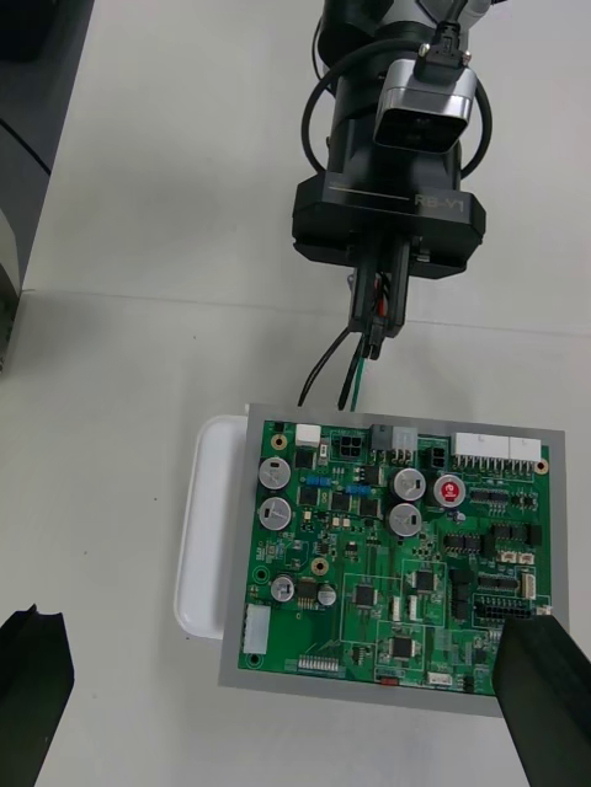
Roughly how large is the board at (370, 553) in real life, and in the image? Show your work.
Actual span ≈ 16.9 cm
Opposite edges: (251, 542), (550, 571)
Apparent span = √((550 − 251)² + (571 − 542)²) = 300 px
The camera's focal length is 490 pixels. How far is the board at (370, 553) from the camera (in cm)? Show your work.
Distance from the camera = focal length × actual span ÷ apparent span = 490 × 16.9 ÷ 300 = 27.6 cm
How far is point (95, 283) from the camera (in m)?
0.49
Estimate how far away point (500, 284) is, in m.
0.47
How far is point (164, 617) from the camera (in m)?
0.41
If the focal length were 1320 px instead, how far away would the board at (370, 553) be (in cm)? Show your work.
Distance from the camera = focal length × actual span ÷ apparent span = 1320 × 16.9 ÷ 300 = 74.4 cm
